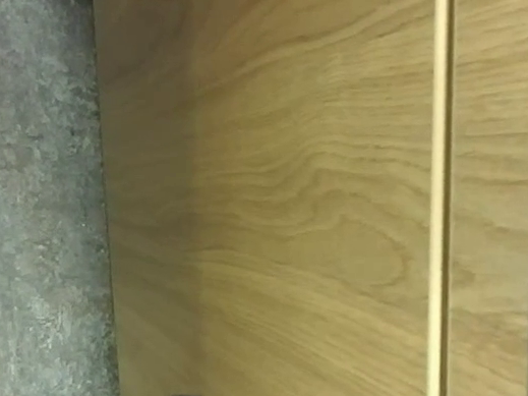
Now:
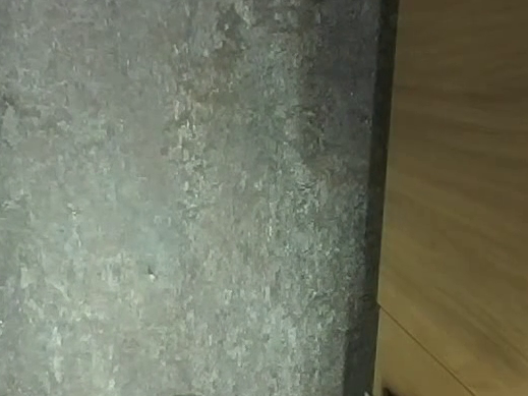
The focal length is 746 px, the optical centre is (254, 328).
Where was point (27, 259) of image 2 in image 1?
out of view
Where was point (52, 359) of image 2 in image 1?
out of view
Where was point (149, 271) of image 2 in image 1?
out of view
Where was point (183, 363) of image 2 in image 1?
out of view
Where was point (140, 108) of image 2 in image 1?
out of view
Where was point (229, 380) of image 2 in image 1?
out of view
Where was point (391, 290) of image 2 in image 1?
out of view
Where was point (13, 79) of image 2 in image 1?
out of view
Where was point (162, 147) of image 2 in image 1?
out of view
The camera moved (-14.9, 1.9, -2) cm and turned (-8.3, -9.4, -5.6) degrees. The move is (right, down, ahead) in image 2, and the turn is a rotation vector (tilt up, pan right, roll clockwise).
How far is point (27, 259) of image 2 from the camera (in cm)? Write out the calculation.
Match in image 1: out of view, so can't triangulate
Estimated depth ≈ 86.6 cm
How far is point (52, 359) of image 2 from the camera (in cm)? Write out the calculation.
Match in image 1: out of view, so can't triangulate
Estimated depth ≈ 91.1 cm
